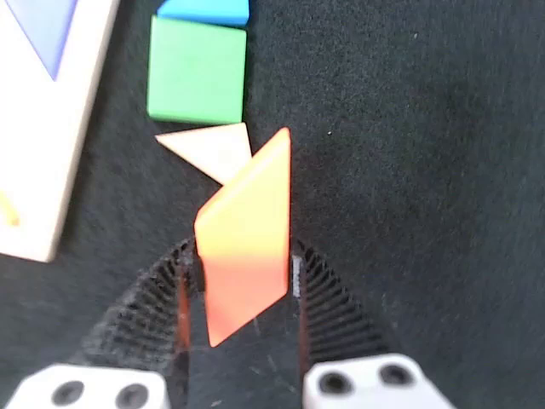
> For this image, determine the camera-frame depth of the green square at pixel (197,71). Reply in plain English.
It's roughly 15.2 cm from the lens.
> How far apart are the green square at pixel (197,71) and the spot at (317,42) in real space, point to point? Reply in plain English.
It's about 5.3 cm.
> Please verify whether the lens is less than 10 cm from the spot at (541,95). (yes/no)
No.
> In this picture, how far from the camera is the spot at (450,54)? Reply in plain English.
Maybe 17.7 cm.
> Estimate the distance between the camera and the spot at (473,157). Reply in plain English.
That's 18.2 cm.
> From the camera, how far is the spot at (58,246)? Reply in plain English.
That's 15.3 cm.
